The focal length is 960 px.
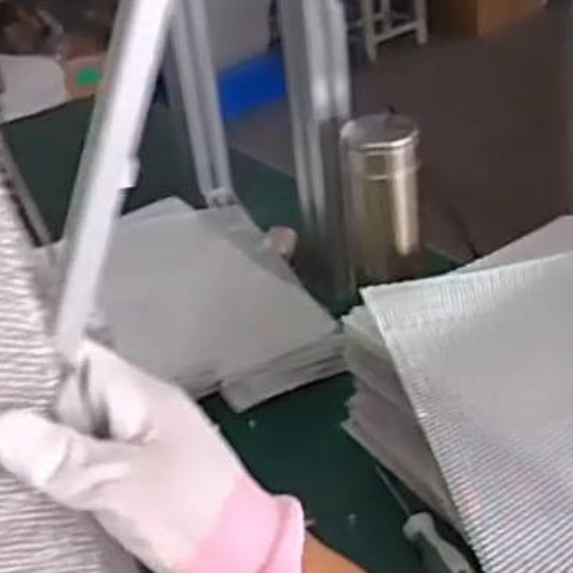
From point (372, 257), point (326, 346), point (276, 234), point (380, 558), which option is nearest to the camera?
point (380, 558)

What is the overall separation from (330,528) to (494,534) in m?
0.211

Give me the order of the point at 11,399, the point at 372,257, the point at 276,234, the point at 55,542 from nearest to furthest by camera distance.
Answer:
1. the point at 11,399
2. the point at 55,542
3. the point at 372,257
4. the point at 276,234

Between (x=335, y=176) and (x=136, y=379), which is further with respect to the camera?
(x=335, y=176)

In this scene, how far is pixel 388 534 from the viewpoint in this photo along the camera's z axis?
2.301 feet

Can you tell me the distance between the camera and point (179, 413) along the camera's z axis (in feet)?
1.199

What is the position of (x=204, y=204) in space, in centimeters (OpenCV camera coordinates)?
(-9.4, -9.4, 114.1)

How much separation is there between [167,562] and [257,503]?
1.62 inches

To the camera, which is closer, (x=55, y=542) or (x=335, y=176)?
(x=55, y=542)

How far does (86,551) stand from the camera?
38.7 cm

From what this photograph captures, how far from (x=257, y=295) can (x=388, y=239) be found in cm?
13.1

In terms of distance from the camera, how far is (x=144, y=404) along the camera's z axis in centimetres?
35.7

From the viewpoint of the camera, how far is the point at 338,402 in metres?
0.817

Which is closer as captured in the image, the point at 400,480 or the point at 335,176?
the point at 400,480

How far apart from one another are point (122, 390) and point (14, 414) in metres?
0.039

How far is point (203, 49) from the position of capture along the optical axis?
1.078 metres

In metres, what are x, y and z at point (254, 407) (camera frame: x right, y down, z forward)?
(-0.028, 0.107, 0.846)

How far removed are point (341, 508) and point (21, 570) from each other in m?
0.393

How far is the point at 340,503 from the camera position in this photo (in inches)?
28.99

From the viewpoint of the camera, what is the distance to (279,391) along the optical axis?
0.854m

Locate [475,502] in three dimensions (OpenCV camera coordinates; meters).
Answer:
(0.113, 0.129, 0.560)

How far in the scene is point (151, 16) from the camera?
319 mm

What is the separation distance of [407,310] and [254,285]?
19.5cm
